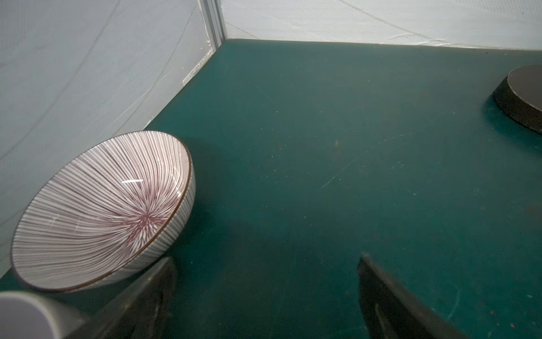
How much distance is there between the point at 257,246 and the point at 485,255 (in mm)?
168

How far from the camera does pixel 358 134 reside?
8.77 inches

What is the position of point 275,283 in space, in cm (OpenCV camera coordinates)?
(0.5, 8.3, 14.0)

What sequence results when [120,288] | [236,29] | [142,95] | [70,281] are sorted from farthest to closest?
[236,29]
[142,95]
[120,288]
[70,281]

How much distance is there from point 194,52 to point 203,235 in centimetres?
37.0

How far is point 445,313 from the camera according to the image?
12.2cm

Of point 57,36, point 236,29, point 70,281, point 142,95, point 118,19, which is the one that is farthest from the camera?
point 236,29

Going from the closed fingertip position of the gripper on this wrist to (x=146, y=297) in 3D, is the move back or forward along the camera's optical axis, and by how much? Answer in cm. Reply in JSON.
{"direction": "back", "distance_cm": 2.1}

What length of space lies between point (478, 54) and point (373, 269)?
42.0cm

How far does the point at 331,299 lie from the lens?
0.132m

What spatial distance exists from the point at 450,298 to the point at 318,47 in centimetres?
38.5

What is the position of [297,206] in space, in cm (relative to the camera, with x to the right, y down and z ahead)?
(2.6, 3.7, 17.5)

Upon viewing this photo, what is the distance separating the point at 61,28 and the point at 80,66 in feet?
0.120

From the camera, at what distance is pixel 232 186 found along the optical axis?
19.6 cm

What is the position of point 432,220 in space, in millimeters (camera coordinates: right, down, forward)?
(135, 44, 157)

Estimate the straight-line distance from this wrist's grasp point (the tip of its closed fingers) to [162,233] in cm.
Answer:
6.8

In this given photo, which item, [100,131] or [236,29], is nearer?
[100,131]

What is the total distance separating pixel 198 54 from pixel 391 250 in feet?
1.493

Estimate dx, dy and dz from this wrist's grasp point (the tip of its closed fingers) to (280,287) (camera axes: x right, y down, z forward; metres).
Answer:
(0.008, 0.034, 0.043)

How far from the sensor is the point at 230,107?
0.280 m

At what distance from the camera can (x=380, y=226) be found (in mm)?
158

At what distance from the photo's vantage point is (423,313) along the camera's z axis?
6.2cm

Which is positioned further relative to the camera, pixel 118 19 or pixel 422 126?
pixel 118 19

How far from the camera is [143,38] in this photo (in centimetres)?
29.6

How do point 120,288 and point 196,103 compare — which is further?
point 196,103

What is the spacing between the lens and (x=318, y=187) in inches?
7.30

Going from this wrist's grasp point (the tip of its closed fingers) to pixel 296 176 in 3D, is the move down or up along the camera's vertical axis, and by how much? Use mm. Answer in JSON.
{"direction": "up", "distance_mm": 38}
